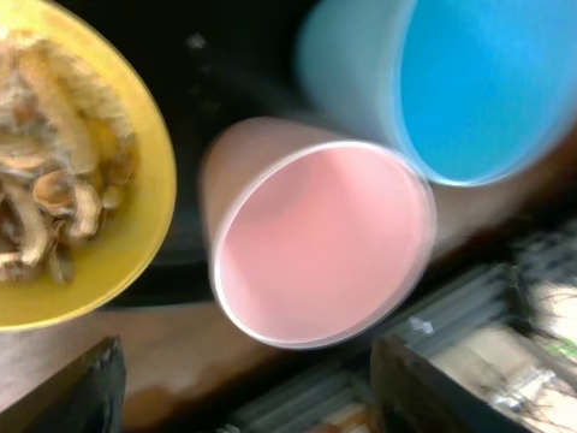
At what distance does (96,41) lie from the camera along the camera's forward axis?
0.12 m

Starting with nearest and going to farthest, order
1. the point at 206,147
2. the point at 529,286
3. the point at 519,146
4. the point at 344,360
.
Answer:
the point at 519,146, the point at 206,147, the point at 344,360, the point at 529,286

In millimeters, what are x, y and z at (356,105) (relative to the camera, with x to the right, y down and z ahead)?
(22, -37, 133)

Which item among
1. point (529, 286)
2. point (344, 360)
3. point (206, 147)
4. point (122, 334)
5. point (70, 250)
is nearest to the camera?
point (70, 250)

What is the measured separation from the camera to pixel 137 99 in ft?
0.43

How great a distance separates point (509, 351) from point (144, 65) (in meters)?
0.34

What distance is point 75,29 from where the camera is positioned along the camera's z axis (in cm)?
12.2

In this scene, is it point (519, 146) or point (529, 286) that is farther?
point (529, 286)

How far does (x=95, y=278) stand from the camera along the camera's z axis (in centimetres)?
15.3

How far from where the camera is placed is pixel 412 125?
0.534 ft

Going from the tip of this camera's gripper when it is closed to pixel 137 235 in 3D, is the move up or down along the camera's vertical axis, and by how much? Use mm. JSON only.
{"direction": "up", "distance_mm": 26}

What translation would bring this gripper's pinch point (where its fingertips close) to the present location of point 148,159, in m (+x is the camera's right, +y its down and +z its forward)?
(-0.045, -0.057, 0.055)

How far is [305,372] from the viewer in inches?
10.61

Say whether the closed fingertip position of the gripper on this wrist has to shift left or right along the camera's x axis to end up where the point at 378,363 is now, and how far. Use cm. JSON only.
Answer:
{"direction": "right", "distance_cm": 3.1}

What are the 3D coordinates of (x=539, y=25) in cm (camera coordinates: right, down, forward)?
(8.2, -6.3, 13.6)

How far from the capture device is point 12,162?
0.469 feet

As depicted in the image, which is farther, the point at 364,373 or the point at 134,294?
the point at 364,373

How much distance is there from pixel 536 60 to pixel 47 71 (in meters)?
0.17

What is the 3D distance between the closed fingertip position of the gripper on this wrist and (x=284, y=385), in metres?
0.19

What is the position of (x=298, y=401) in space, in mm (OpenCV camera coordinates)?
(7, 128, 272)

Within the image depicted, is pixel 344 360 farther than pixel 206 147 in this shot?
Yes

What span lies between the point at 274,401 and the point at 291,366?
2.6cm

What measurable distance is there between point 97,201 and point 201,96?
0.219 feet

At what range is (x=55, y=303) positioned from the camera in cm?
14.9

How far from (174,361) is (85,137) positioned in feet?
0.52

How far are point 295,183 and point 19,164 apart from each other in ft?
0.41

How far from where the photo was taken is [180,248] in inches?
8.17
